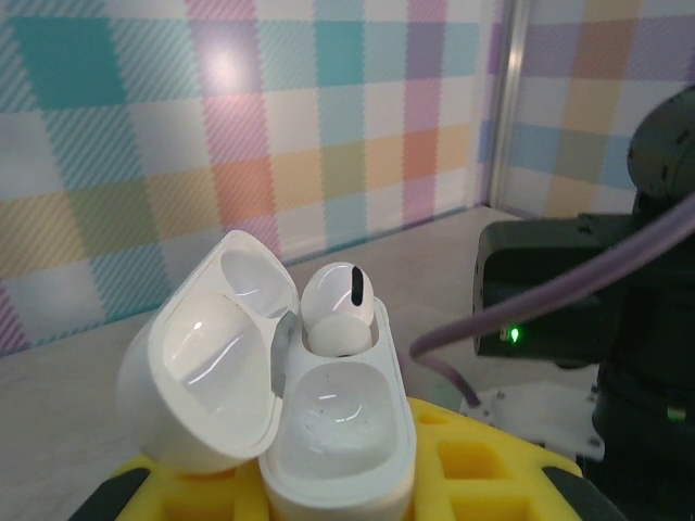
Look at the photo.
- How much distance separates the camera from the charging case located at 330,433? Tell me briefly.
- Roughly 2.4 inches from the viewpoint.
- how far away is the seated earbud located at 337,308 from the camera in this shot
Answer in a sentence.
- That's 3.2 inches.
- Say whether the spot at pixel 184,45 sits closer to the lens than the spot at pixel 391,393 does.
- no
